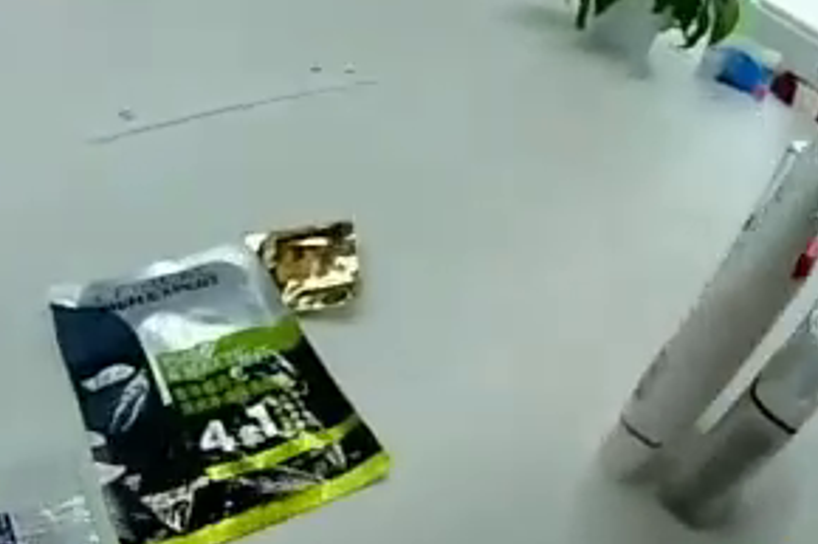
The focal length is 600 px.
Operator: If a list named the gold packet seen at <308, 263> as the bulky one and the green-and-black sachet seen at <207, 410> as the compact one, would the list contain an error?
Robot: yes
Operator: Assuming x increases rightward, does the green-and-black sachet seen at <207, 410> have a smaller x-coordinate than the image's centre pixel?
Robot: yes
Operator: Which side of the gold packet seen at <308, 263> is the midpoint between the gold packet seen at <308, 263> and the small bottle seen at <774, 404>, left or right?
Robot: right
Operator: For the small bottle seen at <774, 404> to be deleted by the crop, which half of the frame should be trimmed off, right or left?
Robot: right
Operator: Would turning the camera to the left make the green-and-black sachet seen at <207, 410> drift toward the edge of the frame?
Robot: no
Operator: Claim one says the green-and-black sachet seen at <207, 410> is the smaller object; claim two says the gold packet seen at <308, 263> is the smaller object. Which is right, claim one or claim two?
Robot: claim two
